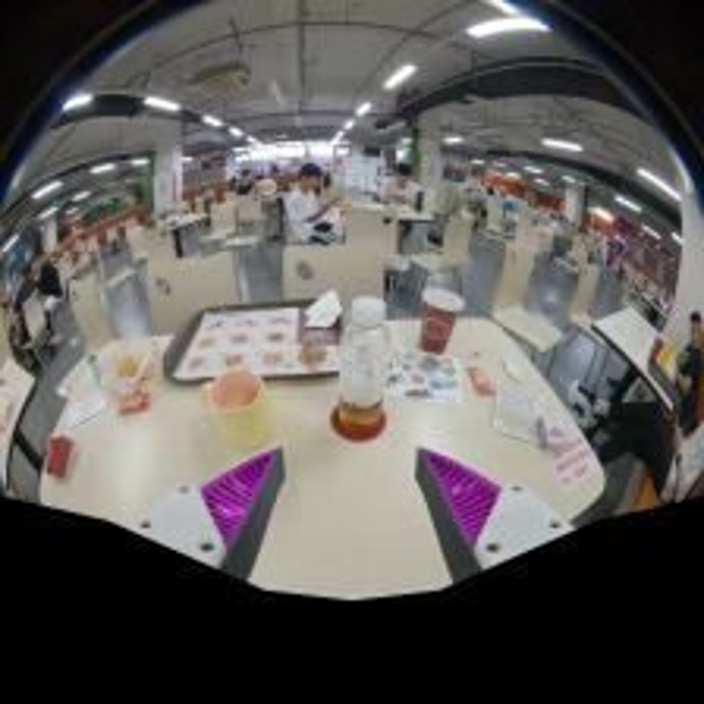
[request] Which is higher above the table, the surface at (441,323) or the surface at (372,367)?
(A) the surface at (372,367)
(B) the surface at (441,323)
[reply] (A)
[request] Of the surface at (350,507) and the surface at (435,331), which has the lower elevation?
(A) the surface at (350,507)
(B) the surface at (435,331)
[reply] (A)
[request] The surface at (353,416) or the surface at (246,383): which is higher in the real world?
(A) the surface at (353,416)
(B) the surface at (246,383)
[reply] (B)
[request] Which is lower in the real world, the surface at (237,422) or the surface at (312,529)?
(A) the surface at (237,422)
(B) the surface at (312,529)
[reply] (B)
